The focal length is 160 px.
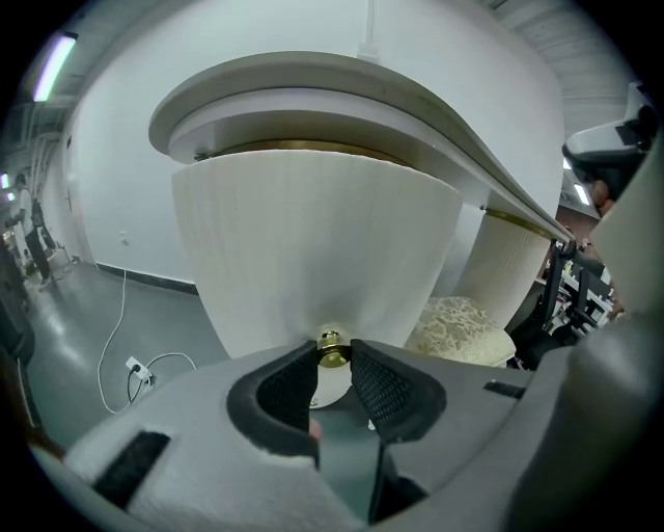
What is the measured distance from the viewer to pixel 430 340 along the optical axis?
0.289m

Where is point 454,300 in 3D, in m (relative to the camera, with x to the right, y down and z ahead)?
(0.404, 0.118, 0.426)

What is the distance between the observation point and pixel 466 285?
522mm

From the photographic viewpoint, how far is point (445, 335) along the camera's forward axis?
29.9 centimetres

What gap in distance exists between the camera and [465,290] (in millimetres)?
526

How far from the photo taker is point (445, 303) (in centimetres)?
41.0

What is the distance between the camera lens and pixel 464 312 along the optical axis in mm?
369

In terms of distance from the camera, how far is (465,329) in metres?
0.308

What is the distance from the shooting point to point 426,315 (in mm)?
363

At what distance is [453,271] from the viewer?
699mm

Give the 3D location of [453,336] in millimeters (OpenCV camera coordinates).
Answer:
(290, 169, 294)
